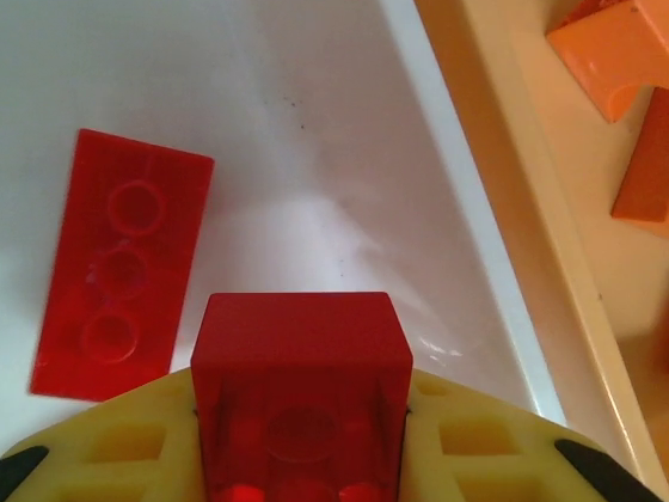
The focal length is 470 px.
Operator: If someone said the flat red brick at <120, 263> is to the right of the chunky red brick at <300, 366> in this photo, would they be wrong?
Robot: yes
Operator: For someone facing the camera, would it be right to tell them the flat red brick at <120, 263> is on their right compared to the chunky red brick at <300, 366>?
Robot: yes
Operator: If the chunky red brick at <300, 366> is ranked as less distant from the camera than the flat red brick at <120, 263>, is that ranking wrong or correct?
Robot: correct
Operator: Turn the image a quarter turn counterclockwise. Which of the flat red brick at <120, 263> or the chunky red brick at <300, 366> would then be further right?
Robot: the chunky red brick
